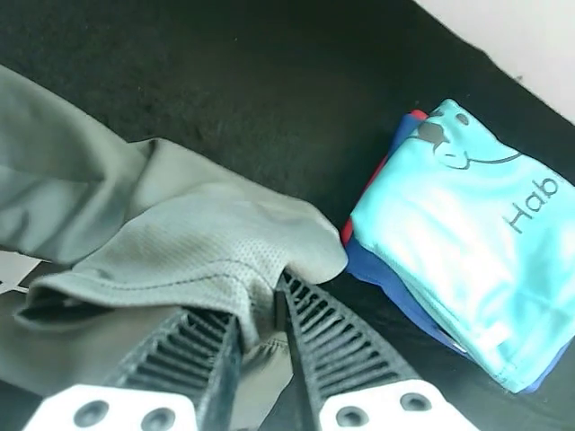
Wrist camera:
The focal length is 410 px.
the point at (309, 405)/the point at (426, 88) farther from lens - The point at (426, 88).
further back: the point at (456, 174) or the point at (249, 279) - The point at (456, 174).
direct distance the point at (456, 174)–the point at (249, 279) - 21 centimeters.
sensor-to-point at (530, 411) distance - 34 centimeters.
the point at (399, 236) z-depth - 25 centimeters.
